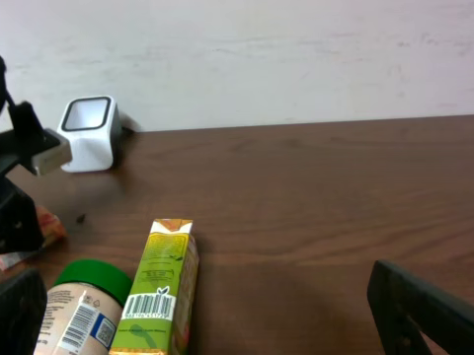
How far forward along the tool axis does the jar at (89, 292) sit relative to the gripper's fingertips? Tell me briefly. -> About 98 millimetres, forward only.
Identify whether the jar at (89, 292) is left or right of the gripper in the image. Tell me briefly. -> Easy: left.
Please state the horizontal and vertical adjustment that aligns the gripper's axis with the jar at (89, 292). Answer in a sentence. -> It's 79 millimetres left and 96 millimetres down in the gripper's frame.
